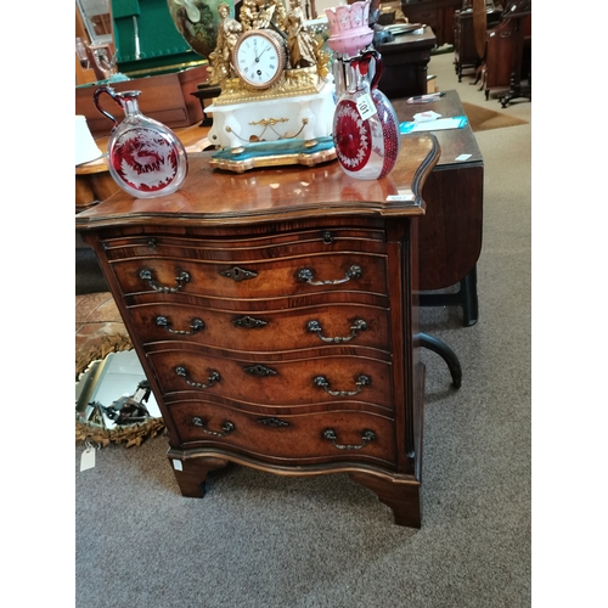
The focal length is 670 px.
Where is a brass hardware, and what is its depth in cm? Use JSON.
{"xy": [349, 275], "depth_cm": 115.2}
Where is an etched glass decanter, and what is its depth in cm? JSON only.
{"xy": [365, 120], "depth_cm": 109.3}
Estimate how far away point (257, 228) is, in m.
1.133
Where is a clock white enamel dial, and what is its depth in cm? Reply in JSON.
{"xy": [259, 57], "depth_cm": 120.5}
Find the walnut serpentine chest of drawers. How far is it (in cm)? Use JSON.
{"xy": [277, 320], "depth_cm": 122.6}
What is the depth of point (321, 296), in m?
1.188
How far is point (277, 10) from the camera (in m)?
1.200
